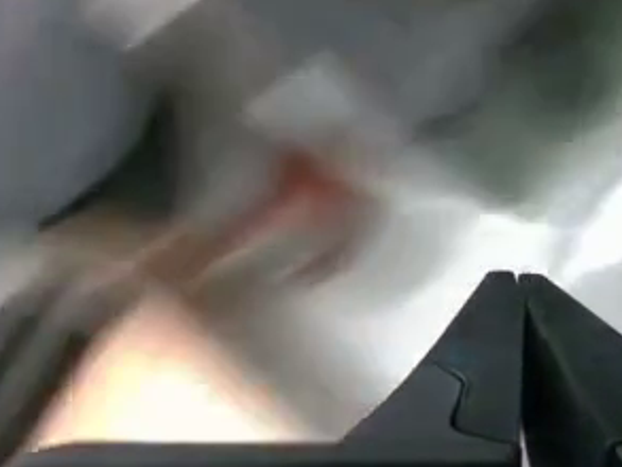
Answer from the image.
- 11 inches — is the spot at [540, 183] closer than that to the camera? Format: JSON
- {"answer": true}
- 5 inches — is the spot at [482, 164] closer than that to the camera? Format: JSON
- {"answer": false}
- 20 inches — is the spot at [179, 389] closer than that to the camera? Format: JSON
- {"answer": true}
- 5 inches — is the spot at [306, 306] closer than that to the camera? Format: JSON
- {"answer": false}
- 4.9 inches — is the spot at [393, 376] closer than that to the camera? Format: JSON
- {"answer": false}
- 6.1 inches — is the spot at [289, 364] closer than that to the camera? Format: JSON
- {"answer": false}
